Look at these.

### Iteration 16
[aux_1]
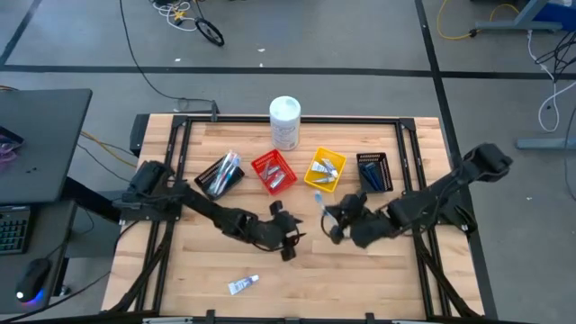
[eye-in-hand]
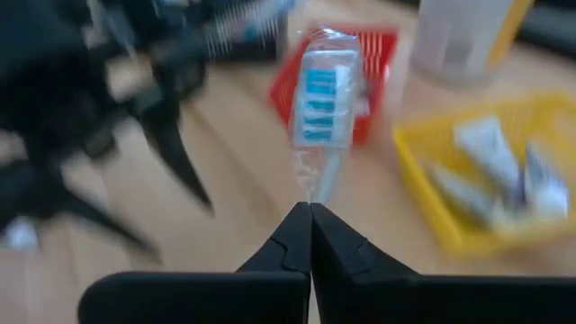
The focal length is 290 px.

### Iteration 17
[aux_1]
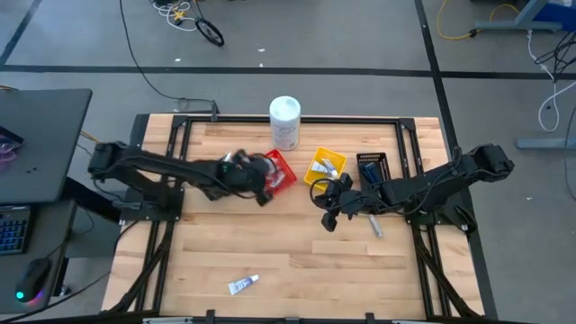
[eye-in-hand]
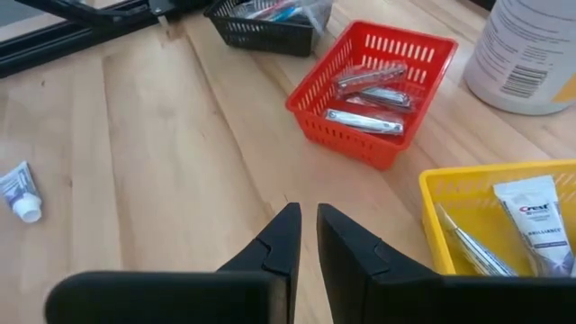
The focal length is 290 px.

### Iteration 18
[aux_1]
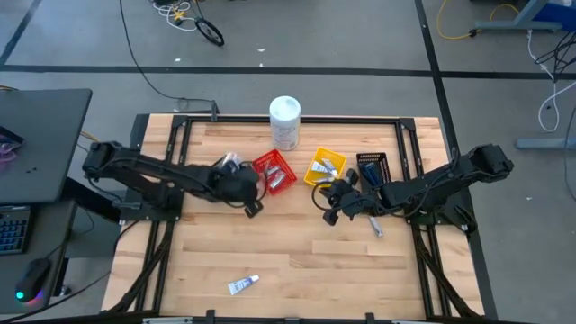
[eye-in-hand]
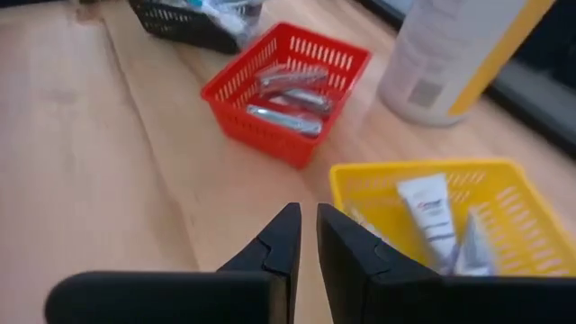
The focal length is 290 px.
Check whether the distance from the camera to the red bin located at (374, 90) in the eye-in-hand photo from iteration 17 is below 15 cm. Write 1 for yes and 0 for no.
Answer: 0
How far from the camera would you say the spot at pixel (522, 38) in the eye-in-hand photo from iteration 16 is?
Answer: 37.7 cm
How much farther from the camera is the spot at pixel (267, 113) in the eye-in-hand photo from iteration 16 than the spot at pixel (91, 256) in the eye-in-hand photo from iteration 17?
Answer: 10.2 cm
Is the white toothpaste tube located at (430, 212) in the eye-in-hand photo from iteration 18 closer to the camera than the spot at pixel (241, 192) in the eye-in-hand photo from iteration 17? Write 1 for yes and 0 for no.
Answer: 1
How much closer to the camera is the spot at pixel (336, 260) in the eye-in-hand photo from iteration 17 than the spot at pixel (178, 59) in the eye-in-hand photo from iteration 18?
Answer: 28.3 cm
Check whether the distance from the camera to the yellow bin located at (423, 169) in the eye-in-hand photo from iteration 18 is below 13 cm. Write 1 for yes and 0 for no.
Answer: 0
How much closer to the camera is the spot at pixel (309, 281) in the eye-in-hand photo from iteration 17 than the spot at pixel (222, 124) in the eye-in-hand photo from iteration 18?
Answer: 4.7 cm
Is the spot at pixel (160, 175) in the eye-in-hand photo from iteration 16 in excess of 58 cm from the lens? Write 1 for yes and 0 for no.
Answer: 0
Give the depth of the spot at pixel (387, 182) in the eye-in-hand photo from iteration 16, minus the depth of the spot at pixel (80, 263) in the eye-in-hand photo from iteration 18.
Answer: 7.2 cm
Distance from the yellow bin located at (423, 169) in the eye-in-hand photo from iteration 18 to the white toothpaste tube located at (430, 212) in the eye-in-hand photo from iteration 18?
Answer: 3.2 cm
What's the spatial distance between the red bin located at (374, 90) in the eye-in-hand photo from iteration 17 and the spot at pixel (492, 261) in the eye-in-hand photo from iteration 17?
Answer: 19.8 cm
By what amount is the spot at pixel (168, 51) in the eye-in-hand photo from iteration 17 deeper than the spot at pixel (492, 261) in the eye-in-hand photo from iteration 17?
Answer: 24.3 cm
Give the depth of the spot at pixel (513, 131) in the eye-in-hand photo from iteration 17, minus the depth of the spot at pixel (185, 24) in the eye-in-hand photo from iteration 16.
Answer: -25.1 cm
